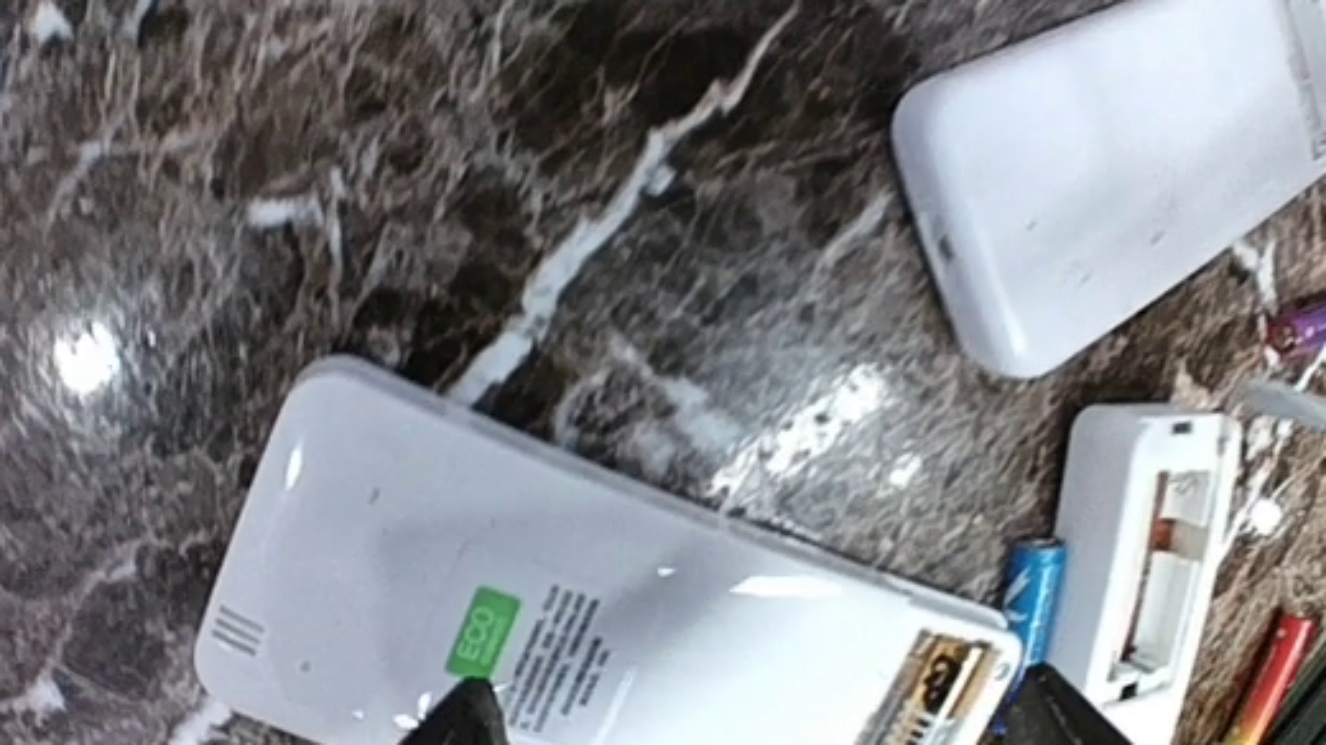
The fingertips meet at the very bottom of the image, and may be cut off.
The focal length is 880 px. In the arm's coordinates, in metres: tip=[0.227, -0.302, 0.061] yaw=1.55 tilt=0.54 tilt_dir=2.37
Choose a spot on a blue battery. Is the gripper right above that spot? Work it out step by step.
Blue battery: at (1034, 572)
Where the gripper would land: (678, 620)
Gap right in the picture ≈ 0.074 m
Gap up in the picture ≈ -0.011 m (as if seen from straight overhead; perspective puts the point's pixel above the landing spot)
Picture right, in the arm's axes = (cos(yaw), sin(yaw)) = (cos(1.55), sin(1.55)) = (0.021, 1.000)
Picture up, in the arm's axes = (-sin(yaw), cos(yaw)) = (-1.000, 0.021)
Move = gap right * picture right + gap up * picture up = 0.074 * (0.021, 1.000) + (-0.011) * (-1.000, 0.021) = (0.013, 0.074) m
New position = tip + move = (0.227, -0.302) + (0.013, 0.074) = (0.240, -0.228) m
Distance to move = sqrt(0.013^2 + 0.074^2) = 0.075 m
Lined up (within 0.02 m)? 0.075 >= 0.02, so no
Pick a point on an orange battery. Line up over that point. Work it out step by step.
Orange battery: at (1289, 641)
Where the gripper would land: (678, 620)
Gap right in the picture ≈ 0.175 m
Gap up in the picture ≈ -0.060 m
Picture right, in the arm's axes = (cos(yaw), sin(yaw)) = (cos(1.55), sin(1.55)) = (0.021, 1.000)
Picture up, in the arm's axes = (-sin(yaw), cos(yaw)) = (-1.000, 0.021)
Move = gap right * picture right + gap up * picture up = 0.175 * (0.021, 1.000) + (-0.060) * (-1.000, 0.021) = (0.064, 0.174) m
New position = tip + move = (0.227, -0.302) + (0.064, 0.174) = (0.291, -0.128) m
Distance to move = sqrt(0.064^2 + 0.174^2) = 0.185 m
Lined up already (within 0.02 m)? 0.185 >= 0.02, so no
